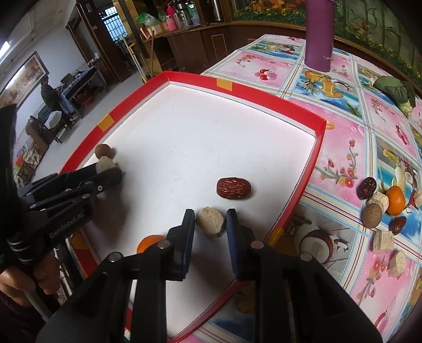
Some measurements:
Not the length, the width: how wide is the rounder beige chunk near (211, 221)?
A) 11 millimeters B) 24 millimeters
B)

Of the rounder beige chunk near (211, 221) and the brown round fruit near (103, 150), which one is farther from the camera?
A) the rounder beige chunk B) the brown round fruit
B)

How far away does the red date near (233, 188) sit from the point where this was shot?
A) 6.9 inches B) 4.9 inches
B)

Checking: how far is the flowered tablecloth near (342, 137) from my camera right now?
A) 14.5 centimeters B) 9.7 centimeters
A)

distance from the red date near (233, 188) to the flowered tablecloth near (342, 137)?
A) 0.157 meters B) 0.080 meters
A)

